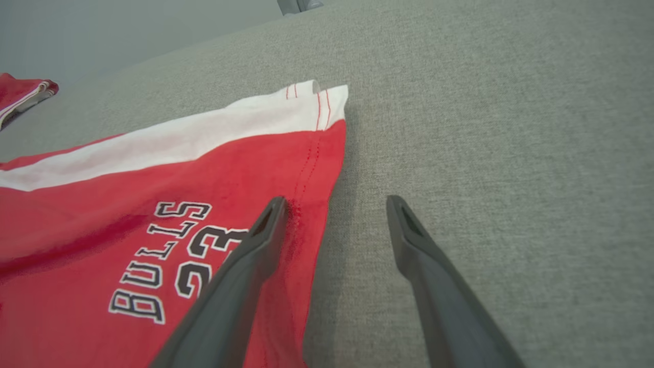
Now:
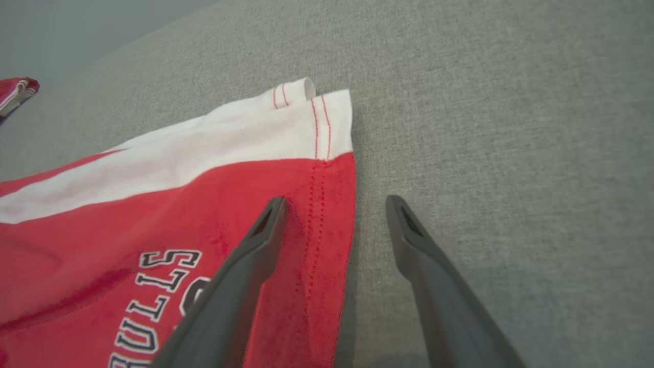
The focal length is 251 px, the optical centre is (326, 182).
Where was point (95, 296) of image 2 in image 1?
[105, 245]
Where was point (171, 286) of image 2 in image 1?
[181, 234]
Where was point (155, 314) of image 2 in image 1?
[163, 254]
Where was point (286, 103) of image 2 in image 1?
[296, 96]
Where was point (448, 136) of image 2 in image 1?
[424, 126]
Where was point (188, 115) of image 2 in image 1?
[208, 109]
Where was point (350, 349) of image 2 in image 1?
[336, 289]
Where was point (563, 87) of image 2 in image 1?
[513, 95]
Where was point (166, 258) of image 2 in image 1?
[179, 211]
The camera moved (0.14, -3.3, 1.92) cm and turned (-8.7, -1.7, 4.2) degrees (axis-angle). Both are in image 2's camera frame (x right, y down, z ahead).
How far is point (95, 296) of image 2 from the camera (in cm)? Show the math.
Match in image 1: (105, 245)
Lens distortion: too large to triangulate
Depth: about 11.4 cm
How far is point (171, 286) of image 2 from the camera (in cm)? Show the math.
Match in image 1: (181, 234)
Lens distortion: small
With the camera's turn undone = (181, 234) rotated by (8.7, 1.7, -4.2) degrees = (196, 204)
Disparity in y = 204 - 286 = -82 px
Pixels from centre = 204 - 182 = 22 px
Depth = (focal length * move down - pixels from centre * move ahead) / disparity = (251 * (-3.3) - 22 * 1.92) / (-82) = (-828.3 - 42.24) / (-82) = -870.54 / (-82) = 10.6 cm
